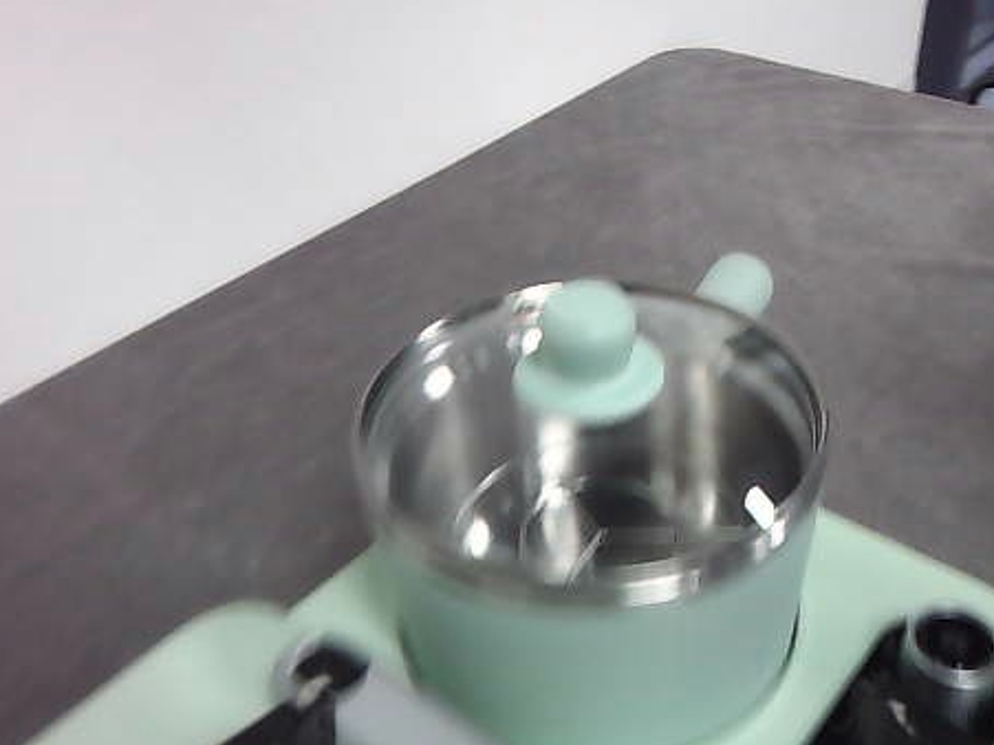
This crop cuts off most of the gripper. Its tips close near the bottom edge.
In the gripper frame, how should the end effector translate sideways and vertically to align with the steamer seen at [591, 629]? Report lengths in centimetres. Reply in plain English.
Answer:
Aligning the claw with the steamer seen at [591, 629] in the gripper's own frame takes 0.2 cm left and 7.3 cm down.
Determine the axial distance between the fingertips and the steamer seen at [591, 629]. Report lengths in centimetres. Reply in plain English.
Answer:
Projected onto the approach axis, the distance from the fingertips to the steamer seen at [591, 629] comes to 15.0 cm.
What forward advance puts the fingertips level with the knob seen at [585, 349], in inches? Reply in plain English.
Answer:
The remaining forward travel before the fingers are even with the knob seen at [585, 349] is 7.6 in.
